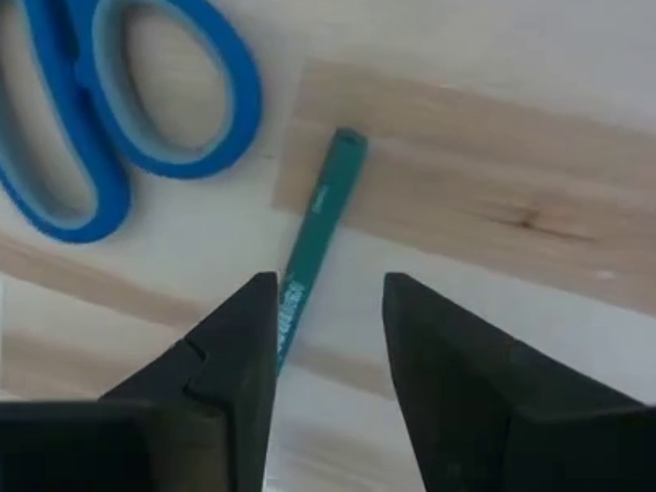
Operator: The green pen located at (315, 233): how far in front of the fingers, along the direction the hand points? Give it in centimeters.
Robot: 2.2 centimeters
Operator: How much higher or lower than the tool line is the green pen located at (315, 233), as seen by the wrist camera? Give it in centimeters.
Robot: Up 0.4 centimeters
